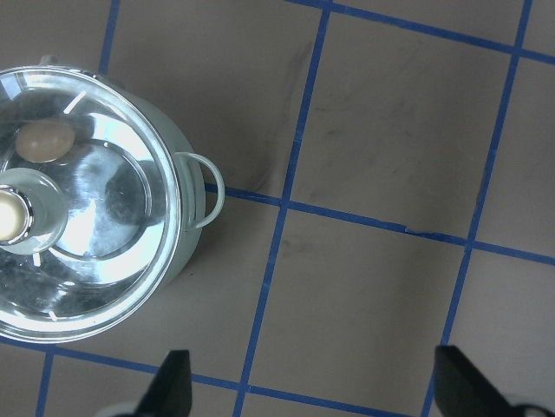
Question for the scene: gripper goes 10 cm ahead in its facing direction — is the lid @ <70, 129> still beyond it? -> Yes
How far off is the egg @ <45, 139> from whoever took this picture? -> About 38.1 cm
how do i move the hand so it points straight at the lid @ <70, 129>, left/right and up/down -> Left 20.8 cm and up 11.2 cm
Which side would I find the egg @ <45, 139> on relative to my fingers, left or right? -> Left
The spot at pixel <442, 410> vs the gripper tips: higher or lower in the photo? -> Lower
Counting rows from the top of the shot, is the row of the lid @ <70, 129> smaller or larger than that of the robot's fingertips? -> Smaller
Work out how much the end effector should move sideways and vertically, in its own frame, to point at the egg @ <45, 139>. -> Left 23.6 cm and up 10.3 cm
